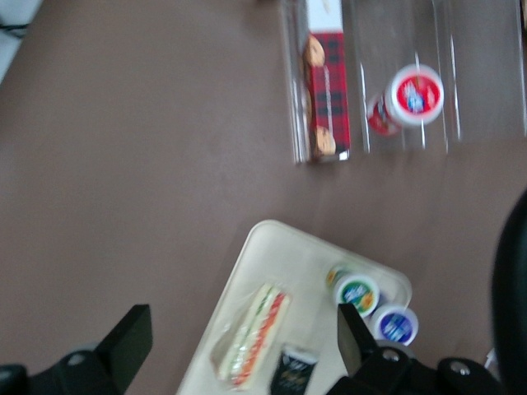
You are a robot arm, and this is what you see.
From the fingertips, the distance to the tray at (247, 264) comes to 0.338 meters.
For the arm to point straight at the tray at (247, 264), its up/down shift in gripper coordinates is 0.091 meters down.
